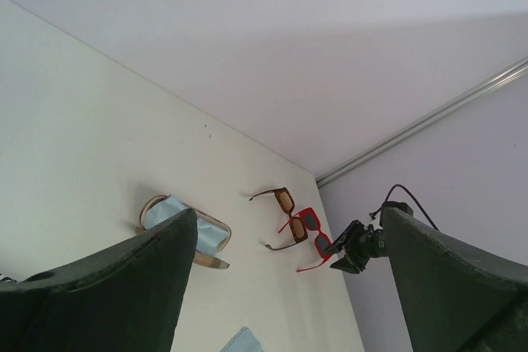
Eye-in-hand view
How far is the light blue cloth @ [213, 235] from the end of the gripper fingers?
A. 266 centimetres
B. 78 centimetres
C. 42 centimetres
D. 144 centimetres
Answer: C. 42 centimetres
